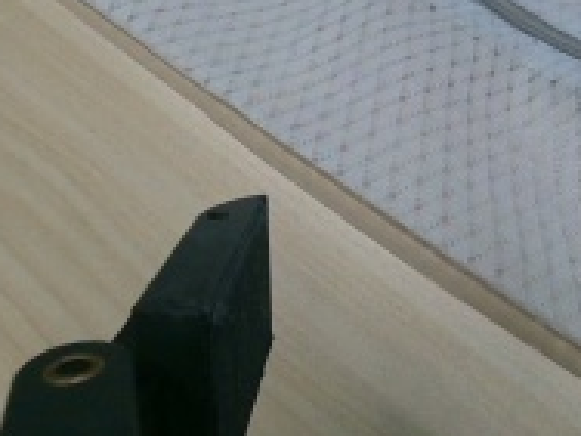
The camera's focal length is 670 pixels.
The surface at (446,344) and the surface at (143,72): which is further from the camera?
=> surface at (143,72)
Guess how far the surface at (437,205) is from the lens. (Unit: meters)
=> 0.159
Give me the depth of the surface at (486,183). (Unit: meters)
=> 0.163
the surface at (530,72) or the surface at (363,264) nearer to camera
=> surface at (363,264)
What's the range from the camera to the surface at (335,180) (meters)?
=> 0.163
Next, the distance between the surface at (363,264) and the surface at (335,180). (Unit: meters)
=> 0.023
